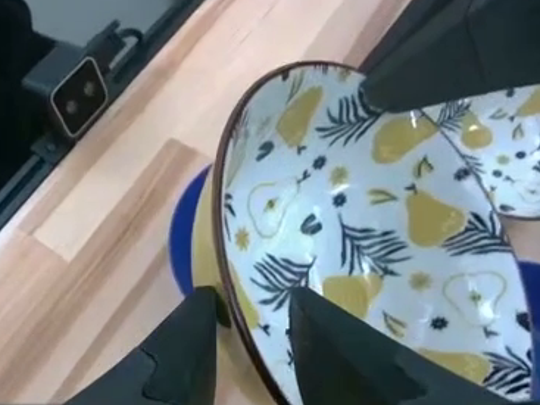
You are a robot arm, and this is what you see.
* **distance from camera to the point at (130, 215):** 301 mm
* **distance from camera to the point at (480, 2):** 150 mm
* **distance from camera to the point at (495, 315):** 162 mm
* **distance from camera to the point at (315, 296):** 101 mm
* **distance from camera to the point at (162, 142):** 329 mm
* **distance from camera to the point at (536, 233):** 318 mm
